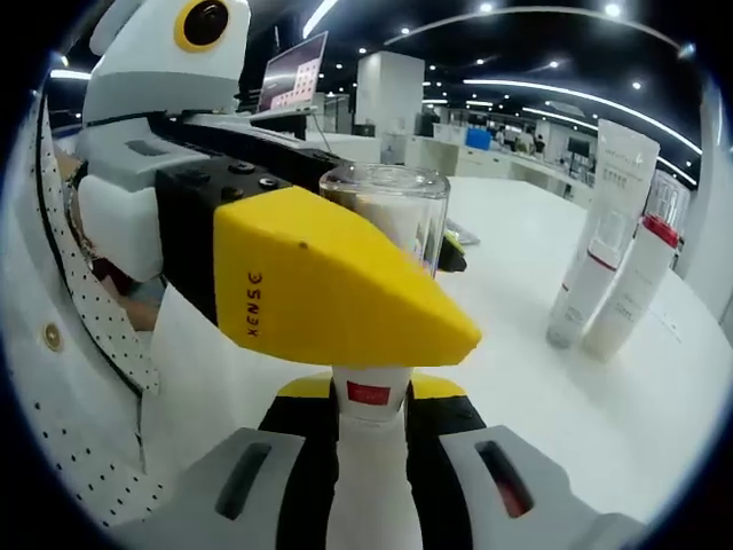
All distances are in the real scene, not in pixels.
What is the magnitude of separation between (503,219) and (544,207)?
13.26 inches

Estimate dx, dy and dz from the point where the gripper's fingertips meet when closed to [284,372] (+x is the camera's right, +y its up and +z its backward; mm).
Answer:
(-80, -27, -45)

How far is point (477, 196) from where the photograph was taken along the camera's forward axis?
24.19 inches

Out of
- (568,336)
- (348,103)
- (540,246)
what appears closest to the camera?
(568,336)

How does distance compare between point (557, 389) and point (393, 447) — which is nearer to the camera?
point (393, 447)

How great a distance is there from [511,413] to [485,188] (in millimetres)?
750

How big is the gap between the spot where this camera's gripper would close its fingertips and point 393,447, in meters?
0.062

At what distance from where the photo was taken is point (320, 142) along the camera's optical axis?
185.6 cm

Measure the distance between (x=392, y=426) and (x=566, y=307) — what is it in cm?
20.1

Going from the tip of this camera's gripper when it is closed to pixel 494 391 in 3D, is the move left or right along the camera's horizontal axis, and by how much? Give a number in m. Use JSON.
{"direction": "right", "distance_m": 0.089}

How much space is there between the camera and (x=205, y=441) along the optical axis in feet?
0.359

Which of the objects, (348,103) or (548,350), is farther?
(348,103)

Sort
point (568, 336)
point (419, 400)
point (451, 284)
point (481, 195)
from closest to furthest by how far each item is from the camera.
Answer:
1. point (419, 400)
2. point (568, 336)
3. point (451, 284)
4. point (481, 195)

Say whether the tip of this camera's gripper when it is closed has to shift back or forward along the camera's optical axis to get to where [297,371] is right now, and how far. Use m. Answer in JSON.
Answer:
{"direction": "forward", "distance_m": 0.048}

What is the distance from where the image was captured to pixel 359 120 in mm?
4696

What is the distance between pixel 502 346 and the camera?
20.0 cm

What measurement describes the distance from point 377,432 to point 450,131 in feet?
12.140

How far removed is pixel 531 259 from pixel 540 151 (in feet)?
20.257

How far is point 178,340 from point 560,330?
398mm

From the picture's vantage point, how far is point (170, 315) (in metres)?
0.204

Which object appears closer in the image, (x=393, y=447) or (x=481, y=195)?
(x=393, y=447)

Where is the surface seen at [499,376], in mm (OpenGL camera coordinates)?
(111, -92, -173)

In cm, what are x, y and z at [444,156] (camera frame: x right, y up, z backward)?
(124.4, 190.5, -362.3)

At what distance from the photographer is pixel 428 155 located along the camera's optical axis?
354.7 centimetres

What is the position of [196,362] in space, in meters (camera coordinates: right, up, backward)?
(-0.156, -0.083, -0.164)

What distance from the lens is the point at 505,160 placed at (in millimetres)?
2239

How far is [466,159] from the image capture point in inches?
107.90
